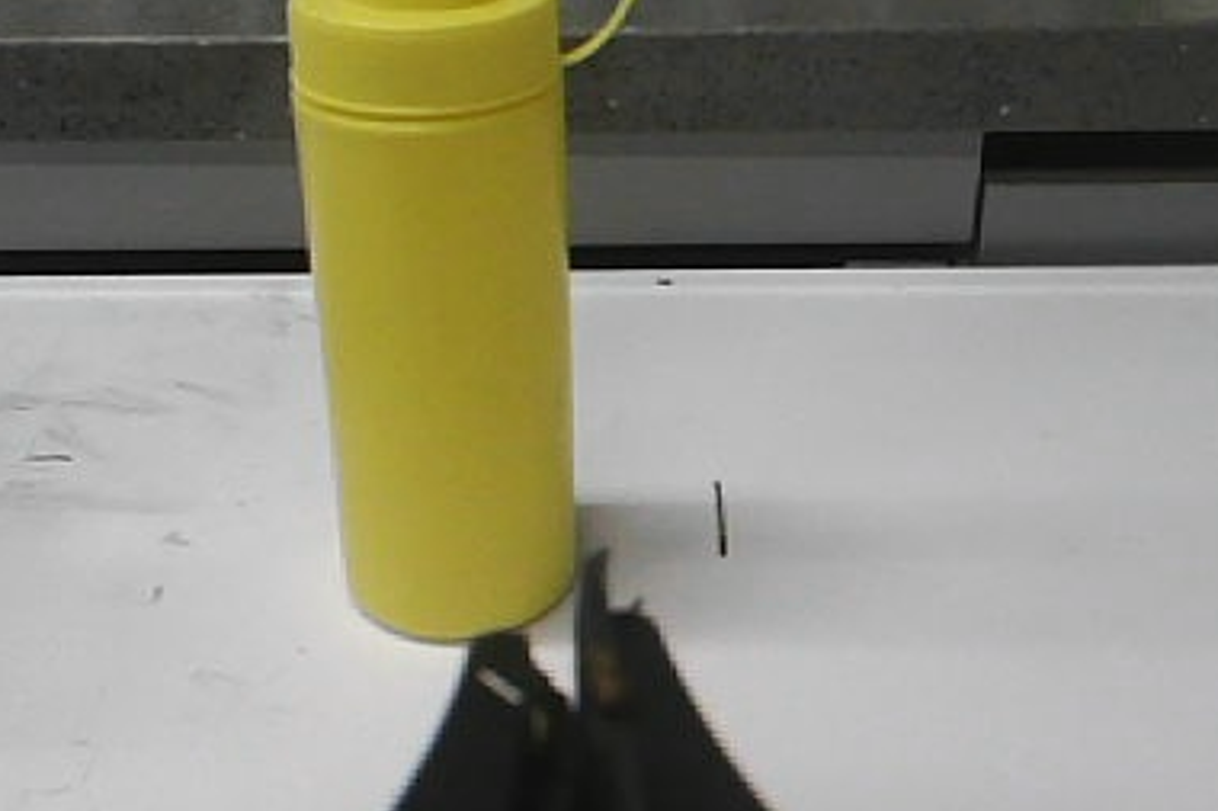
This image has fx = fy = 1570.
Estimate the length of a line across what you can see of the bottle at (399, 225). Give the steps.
True span ≈ 5.9 cm
Edge pixels: (309, 230), (565, 217)
Span in the image = √((565 - 309)² + (230 - 217)²) = 256 px
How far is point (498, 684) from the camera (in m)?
0.103
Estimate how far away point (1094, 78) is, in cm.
54.0
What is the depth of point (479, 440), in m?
0.377
